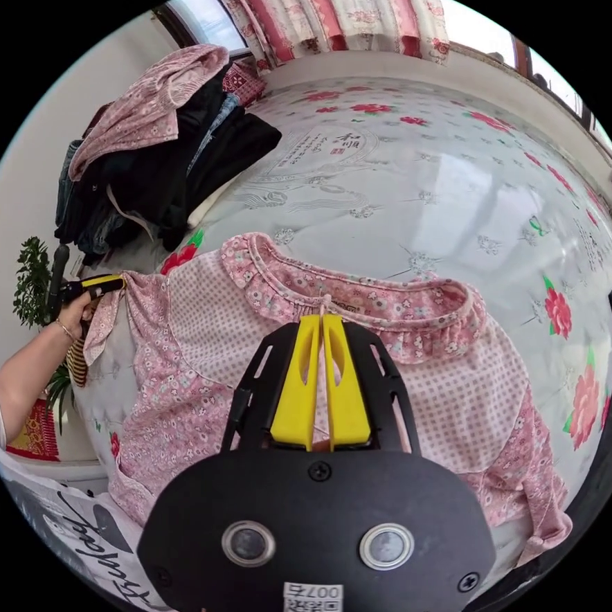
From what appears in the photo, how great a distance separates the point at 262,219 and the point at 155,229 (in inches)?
9.26

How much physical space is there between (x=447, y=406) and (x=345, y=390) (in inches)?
5.60

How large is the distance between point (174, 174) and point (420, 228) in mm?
404

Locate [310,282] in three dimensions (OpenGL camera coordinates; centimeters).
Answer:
(0.5, 2.5, -20.4)

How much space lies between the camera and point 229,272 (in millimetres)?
228

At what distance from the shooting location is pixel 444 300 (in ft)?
0.56

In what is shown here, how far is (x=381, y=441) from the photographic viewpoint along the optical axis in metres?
0.05

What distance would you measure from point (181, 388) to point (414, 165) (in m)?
0.52

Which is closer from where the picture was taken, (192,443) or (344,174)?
(192,443)

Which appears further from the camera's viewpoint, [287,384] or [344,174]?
[344,174]

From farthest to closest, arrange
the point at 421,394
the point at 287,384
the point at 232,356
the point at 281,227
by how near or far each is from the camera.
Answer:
1. the point at 281,227
2. the point at 232,356
3. the point at 421,394
4. the point at 287,384

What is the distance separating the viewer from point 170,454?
0.567 feet

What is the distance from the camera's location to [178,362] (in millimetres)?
218

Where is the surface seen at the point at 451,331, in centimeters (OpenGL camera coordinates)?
(12.9, -2.1, -14.2)

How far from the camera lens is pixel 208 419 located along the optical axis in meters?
0.18

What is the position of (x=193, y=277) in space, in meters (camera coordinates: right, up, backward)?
(-0.150, 0.040, -0.234)

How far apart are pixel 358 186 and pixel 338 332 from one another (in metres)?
0.29

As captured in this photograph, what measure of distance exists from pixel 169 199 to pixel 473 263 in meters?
0.47

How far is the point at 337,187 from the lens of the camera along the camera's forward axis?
293mm

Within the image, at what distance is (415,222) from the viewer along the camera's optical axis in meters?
0.23

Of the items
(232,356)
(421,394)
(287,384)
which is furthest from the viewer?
(232,356)

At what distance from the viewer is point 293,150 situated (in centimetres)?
38.8

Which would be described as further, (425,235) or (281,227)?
(281,227)
